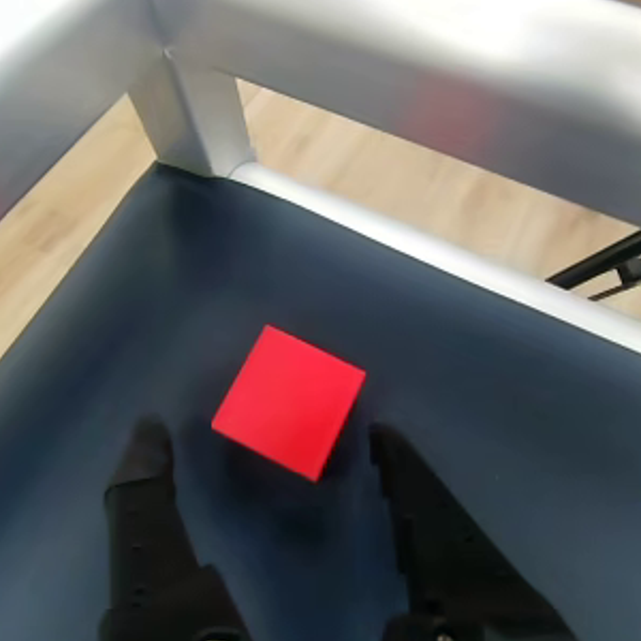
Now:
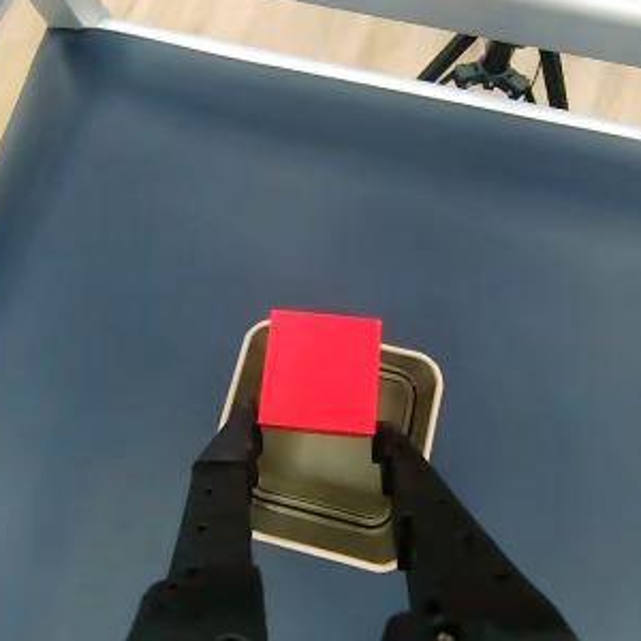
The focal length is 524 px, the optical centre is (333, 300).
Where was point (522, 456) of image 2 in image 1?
out of view
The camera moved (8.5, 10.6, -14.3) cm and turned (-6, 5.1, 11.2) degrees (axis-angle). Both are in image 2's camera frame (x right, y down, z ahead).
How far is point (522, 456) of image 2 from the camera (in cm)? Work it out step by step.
Match in image 1: out of view, so can't triangulate
Depth: about 23.5 cm
